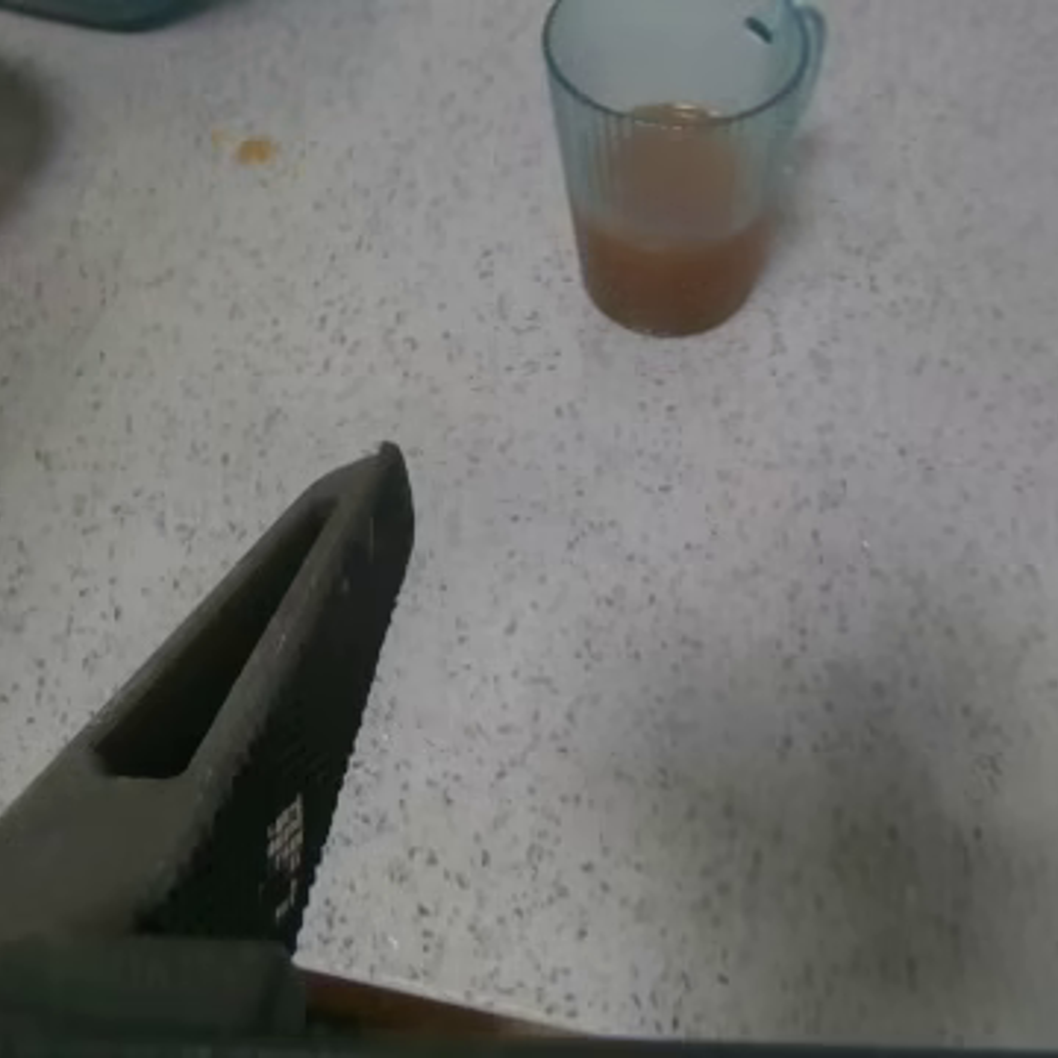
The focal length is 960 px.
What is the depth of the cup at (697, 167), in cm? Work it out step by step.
Actual span ≈ 7.5 cm
Endpoints: (562, 167), (786, 167)
Span in pixels = 786 - 562 = 224 px
Depth = focal length × actual span / span in pixels = 960 × 7.5 / 224 = 32.1 cm
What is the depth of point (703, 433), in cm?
36.0
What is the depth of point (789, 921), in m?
0.28
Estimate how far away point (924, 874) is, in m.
0.29
